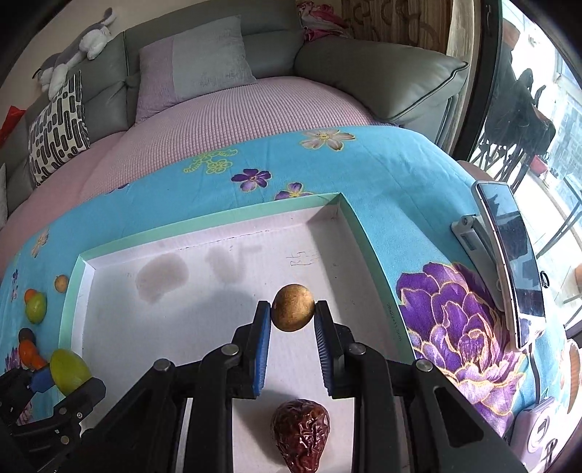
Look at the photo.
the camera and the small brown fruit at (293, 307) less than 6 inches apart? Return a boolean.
True

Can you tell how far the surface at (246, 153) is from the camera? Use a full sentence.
From the viewpoint of this photo, the surface at (246, 153) is 11.2 inches away.

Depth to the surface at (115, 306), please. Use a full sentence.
The surface at (115, 306) lies at roughly 6.4 inches from the camera.

